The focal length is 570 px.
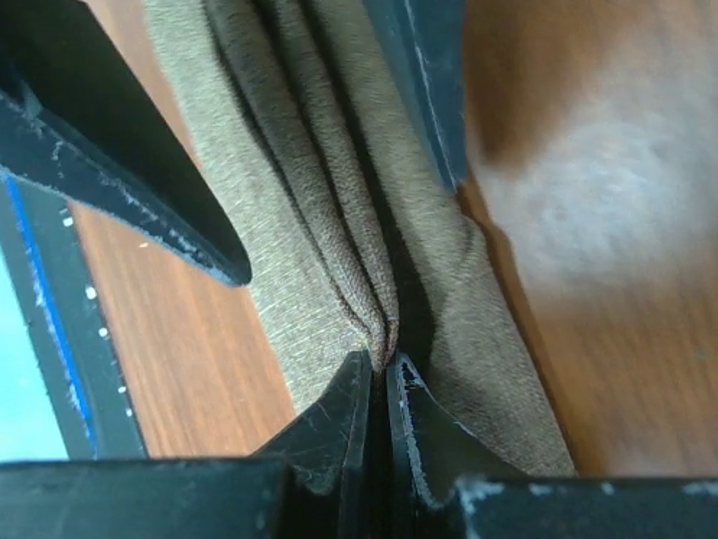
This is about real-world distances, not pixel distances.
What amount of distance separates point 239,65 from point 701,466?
0.512ft

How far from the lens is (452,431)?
0.302 ft

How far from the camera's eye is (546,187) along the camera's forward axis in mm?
137

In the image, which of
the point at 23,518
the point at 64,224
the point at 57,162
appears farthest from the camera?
the point at 64,224

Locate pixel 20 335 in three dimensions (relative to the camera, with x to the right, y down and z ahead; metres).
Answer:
(-0.242, 0.048, 0.413)

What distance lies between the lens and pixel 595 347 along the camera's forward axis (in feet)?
0.45

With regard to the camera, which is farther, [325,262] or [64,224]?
[64,224]

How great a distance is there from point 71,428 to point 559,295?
0.36 m

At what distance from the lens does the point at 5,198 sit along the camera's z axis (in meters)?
0.38

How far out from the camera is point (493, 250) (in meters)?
0.15

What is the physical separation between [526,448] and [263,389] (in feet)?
0.40

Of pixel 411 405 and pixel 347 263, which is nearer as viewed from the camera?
pixel 411 405

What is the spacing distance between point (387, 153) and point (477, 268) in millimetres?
38

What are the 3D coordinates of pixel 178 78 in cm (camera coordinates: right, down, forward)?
(-5.7, -6.0, 18.5)

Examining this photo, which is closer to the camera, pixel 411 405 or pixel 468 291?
pixel 411 405

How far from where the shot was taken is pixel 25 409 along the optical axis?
440 mm

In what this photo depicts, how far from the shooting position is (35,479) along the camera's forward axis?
1.33 inches

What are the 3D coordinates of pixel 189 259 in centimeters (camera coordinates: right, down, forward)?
(-3.6, -0.2, 12.3)

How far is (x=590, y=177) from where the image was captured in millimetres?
130

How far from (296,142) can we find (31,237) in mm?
284

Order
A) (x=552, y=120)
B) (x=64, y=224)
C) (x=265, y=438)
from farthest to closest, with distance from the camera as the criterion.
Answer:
1. (x=64, y=224)
2. (x=265, y=438)
3. (x=552, y=120)

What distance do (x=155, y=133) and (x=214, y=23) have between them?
5.9 cm

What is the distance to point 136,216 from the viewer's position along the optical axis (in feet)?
0.35
